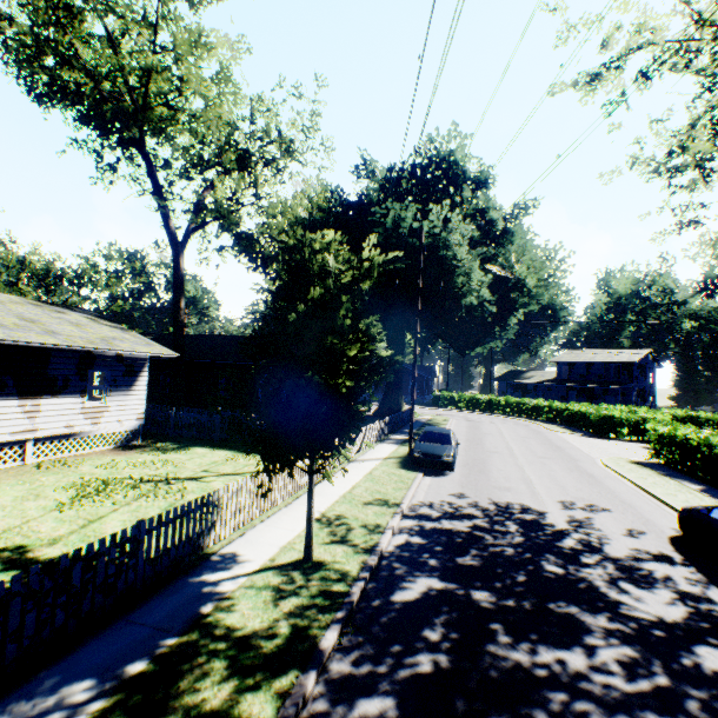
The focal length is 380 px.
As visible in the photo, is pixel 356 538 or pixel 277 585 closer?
pixel 277 585

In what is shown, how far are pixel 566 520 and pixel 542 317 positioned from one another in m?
73.6

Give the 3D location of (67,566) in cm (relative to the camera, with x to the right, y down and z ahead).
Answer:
(-416, 296, 531)

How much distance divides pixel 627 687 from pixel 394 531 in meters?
5.52

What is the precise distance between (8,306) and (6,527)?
11134 mm

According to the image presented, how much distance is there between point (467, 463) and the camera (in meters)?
18.9

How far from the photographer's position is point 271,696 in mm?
4577

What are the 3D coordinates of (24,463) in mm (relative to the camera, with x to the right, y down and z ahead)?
(-12405, 3857, 13746)

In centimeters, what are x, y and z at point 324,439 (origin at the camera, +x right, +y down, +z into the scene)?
(-68, 157, 734)

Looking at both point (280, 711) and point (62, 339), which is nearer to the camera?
point (280, 711)

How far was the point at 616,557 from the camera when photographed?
9298mm

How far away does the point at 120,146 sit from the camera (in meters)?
22.3

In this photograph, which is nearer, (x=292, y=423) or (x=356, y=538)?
(x=292, y=423)

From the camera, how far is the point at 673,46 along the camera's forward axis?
54.3ft

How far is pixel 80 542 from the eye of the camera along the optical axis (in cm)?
828

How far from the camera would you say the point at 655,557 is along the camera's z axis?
946 centimetres

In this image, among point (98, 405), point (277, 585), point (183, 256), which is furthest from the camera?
point (183, 256)

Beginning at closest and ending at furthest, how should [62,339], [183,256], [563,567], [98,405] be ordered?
[563,567] < [62,339] < [98,405] < [183,256]

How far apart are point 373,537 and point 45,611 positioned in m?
6.35

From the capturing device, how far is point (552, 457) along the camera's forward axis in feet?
71.7

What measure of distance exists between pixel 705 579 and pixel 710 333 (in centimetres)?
9323

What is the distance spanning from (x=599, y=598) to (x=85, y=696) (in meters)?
8.51

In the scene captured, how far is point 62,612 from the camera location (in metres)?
5.28
